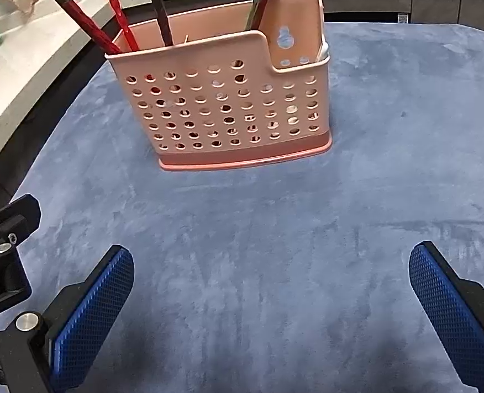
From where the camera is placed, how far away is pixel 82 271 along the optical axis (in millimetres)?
313

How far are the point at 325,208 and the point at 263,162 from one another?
82mm

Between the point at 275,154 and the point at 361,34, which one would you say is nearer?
the point at 275,154

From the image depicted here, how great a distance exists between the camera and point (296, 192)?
0.317 meters

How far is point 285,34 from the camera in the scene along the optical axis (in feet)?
0.953

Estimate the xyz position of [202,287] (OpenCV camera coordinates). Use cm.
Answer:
(-3.4, 7.7, 28.2)

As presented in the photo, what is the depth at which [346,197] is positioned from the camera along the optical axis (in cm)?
30.3

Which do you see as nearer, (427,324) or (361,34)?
(427,324)

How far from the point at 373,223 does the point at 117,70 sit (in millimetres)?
257

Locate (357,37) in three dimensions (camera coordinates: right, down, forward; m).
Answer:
(0.171, -0.235, 0.450)

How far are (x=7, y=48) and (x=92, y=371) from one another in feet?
2.561

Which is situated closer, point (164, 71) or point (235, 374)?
point (235, 374)

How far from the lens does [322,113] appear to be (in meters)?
0.305

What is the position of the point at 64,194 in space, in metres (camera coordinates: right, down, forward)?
(-0.219, 0.003, 0.382)

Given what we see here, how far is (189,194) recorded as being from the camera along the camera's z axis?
0.342 m

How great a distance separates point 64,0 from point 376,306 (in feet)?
1.115

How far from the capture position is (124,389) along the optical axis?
0.785 feet

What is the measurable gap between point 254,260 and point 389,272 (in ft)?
0.368

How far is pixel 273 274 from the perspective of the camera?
0.276m

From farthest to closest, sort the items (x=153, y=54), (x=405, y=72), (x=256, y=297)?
1. (x=405, y=72)
2. (x=256, y=297)
3. (x=153, y=54)

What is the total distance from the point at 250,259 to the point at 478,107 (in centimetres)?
31.6

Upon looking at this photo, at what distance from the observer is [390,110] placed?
35.4 cm

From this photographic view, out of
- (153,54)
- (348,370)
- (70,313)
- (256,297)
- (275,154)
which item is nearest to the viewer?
(70,313)
